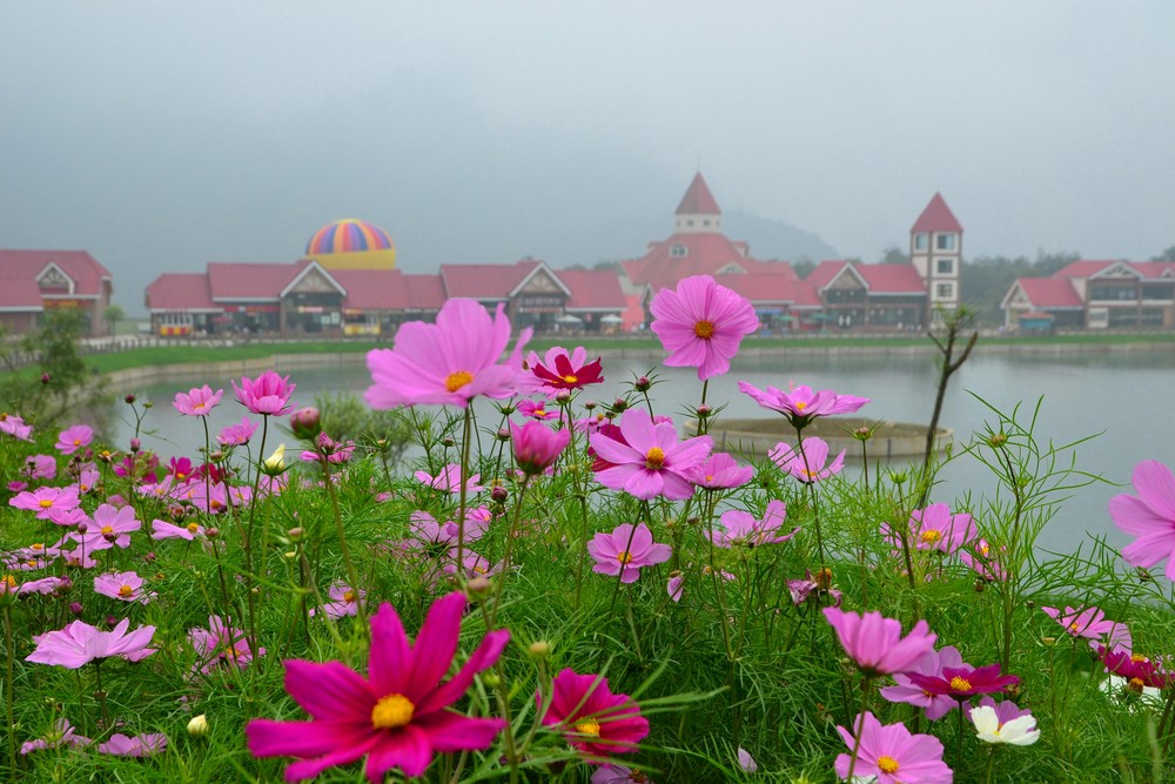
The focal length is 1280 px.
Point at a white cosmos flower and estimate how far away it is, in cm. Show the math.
Pixel: (1005, 730)
Edge pixels: (971, 719), (1039, 736)
Size in pixels = √((1039 - 971)² + (736 - 719)²) = 70 px
Actual size ≈ 5.5 cm
Distance from the camera = focal length · actual size / size in pixels = 1280 · 5.5 / 70 = 100.6 cm
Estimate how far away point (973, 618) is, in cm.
105.2
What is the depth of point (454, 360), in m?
0.993
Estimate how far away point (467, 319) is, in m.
0.994
